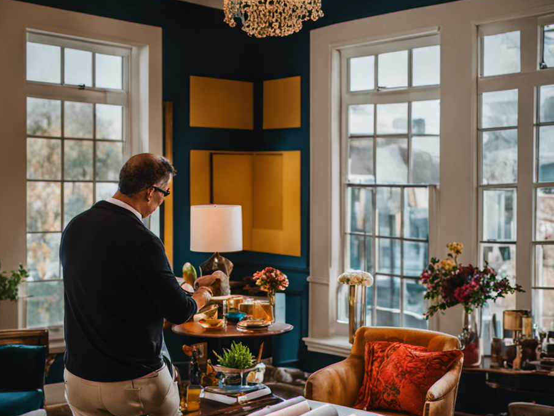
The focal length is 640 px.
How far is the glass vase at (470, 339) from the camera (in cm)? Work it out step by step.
Edge pixels: (464, 311), (474, 366)
Physical size ~ 33.7 cm
Size in pixels = sqrt((474 - 464)**2 + (366 - 311)**2) = 56 px
Distance = focal length * physical size / size in pixels = 640 * 33.7 / 56 = 385.1 cm
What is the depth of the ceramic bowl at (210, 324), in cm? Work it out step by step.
Edge pixels: (198, 323), (225, 322)
Physical size ~ 15.7 cm
Size in pixels = sqrt((225 - 198)**2 + (323 - 322)**2) = 27 px
Distance = focal length * physical size / size in pixels = 640 * 15.7 / 27 = 372.1 cm
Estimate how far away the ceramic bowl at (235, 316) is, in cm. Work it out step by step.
Edge pixels: (226, 315), (246, 316)
Physical size ~ 12.2 cm
Size in pixels = sqrt((246 - 226)**2 + (316 - 315)**2) = 20 px
Distance = focal length * physical size / size in pixels = 640 * 12.2 / 20 = 390.4 cm
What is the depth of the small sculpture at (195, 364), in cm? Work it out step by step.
Edge pixels: (193, 347), (193, 385)
Physical size ~ 21.3 cm
Size in pixels = 385 - 347 = 38 px
Distance = focal length * physical size / size in pixels = 640 * 21.3 / 38 = 358.7 cm
